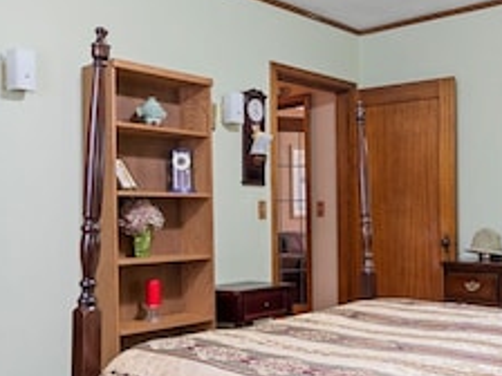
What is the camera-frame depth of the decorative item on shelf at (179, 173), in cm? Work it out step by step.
Opposite edges: (180, 147), (180, 194)
Physical span parallel to the image plane ~ 27.2 cm
Span in pixels = 194 - 147 = 47 px
Focal length ~ 680 px
Depth = focal length * physical span / span in pixels = 680 * 27.2 / 47 = 393.5 cm
